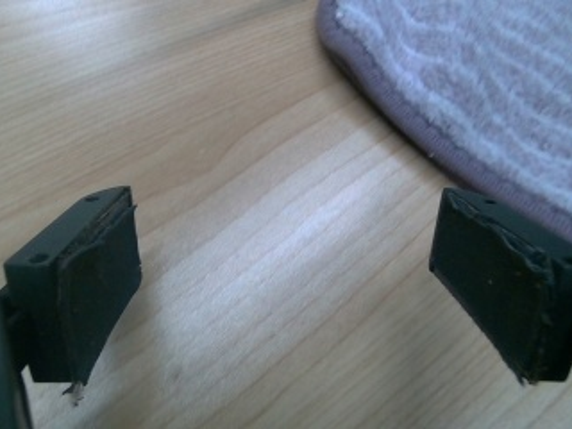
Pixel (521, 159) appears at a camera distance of 152 millimeters.
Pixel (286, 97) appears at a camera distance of 150 millimeters.
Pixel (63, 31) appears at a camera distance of 150 millimeters.
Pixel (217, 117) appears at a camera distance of 141 millimeters.
